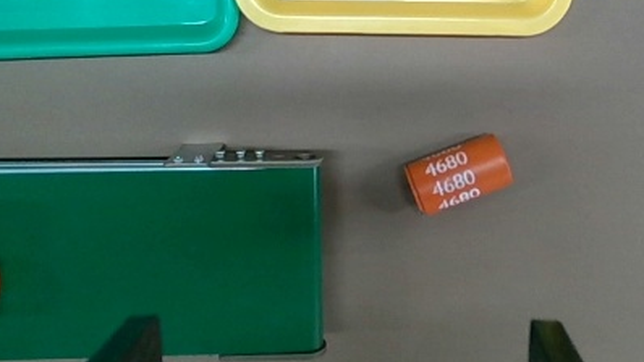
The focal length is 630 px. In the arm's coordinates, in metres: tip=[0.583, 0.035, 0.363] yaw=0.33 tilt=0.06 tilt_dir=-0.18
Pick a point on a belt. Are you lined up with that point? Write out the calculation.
Belt: at (97, 260)
Spot straight below the gripper: (351, 115)
Error right in the image ≈ -0.191 m
Error up in the image ≈ -0.095 m
Image right, in the arm's axes = (cos(yaw), sin(yaw)) = (cos(0.33), sin(0.33)) = (0.946, 0.324)
Image up, in the arm's axes = (-sin(yaw), cos(yaw)) = (-0.324, 0.946)
Move = error right * image right + error up * image up = -0.191 * (0.946, 0.324) + (-0.095) * (-0.324, 0.946) = (-0.150, -0.152) m
New position = tip + move = (0.583, 0.035) + (-0.150, -0.152) = (0.433, -0.117) m
Distance to move = sqrt((-0.150)^2 + (-0.152)^2) = 0.214 m
Lined up (within 0.02 m)? 0.214 >= 0.02, so no
